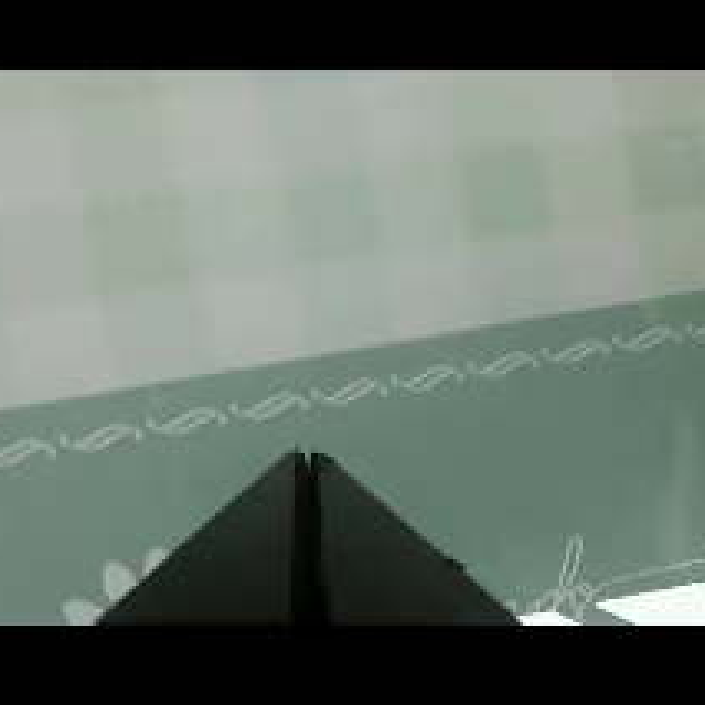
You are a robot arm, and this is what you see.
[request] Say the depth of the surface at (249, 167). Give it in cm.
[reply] Approximately 32.8 cm
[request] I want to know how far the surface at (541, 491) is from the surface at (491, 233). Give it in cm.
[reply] Approximately 12.0 cm
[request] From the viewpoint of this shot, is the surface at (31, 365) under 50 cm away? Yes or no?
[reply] Yes
